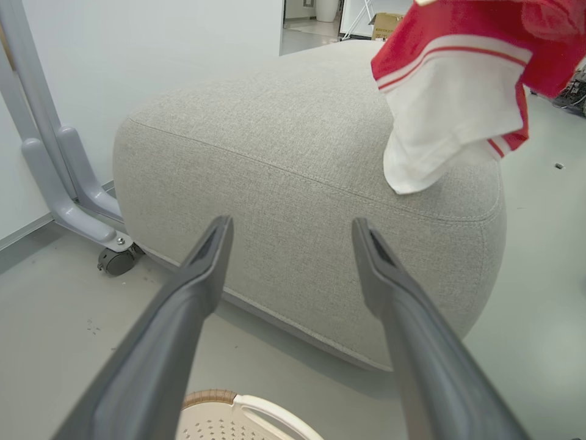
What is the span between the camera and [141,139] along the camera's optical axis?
0.399 meters

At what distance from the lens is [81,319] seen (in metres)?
0.507

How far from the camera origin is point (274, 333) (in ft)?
1.741

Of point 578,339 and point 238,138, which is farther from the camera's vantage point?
point 578,339

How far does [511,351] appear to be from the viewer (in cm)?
55.1

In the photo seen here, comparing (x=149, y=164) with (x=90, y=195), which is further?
(x=90, y=195)

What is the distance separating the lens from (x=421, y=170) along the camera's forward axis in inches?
11.20

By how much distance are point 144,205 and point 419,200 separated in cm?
36.8

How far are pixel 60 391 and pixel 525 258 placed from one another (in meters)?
1.002

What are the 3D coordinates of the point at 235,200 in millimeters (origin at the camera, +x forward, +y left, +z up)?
(353, 68, 23)

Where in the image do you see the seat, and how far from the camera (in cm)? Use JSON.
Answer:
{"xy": [282, 201], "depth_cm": 33.2}

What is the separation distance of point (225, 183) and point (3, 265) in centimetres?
56.0

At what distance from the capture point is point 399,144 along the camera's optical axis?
0.293 m

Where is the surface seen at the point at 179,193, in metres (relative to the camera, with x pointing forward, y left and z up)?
(0.387, 0.149, 0.035)

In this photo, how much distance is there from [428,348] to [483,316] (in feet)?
2.189

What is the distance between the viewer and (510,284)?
0.685m

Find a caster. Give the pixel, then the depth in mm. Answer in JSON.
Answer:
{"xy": [115, 259], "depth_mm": 567}

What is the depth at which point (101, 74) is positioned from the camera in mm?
596

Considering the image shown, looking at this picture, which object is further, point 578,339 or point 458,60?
point 578,339
